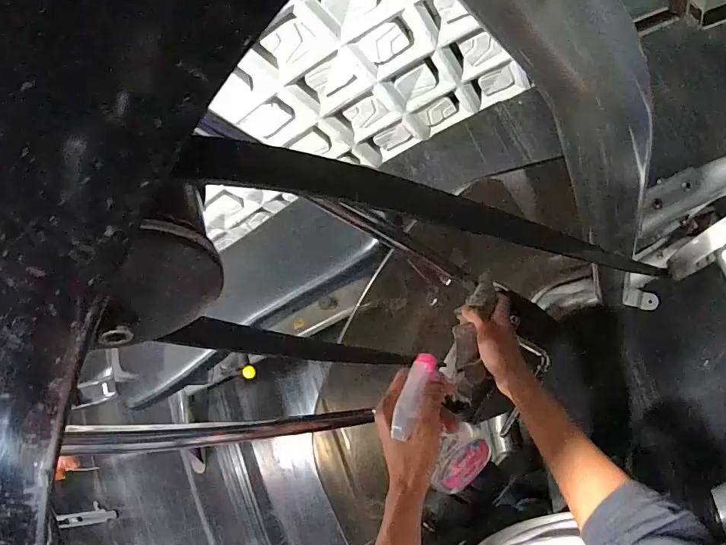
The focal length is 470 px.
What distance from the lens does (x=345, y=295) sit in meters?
1.473

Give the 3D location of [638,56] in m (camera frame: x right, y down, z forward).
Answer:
(0.190, -0.155, 0.261)

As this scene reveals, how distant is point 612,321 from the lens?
3.909ft

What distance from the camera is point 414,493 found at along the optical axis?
40.0 centimetres

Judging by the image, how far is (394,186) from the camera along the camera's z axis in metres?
0.232

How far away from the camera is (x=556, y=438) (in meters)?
0.431

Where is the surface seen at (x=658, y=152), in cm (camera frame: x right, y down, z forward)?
(94.2, -39.7, 124.7)

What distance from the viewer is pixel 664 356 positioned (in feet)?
3.569

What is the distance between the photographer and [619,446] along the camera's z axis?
1128 millimetres

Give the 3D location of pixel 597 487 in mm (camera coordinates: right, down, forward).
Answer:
(224, 212, 378)

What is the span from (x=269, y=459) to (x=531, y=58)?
171.8 centimetres

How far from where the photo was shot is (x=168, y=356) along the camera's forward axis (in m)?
1.250

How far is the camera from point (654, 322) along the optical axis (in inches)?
44.17
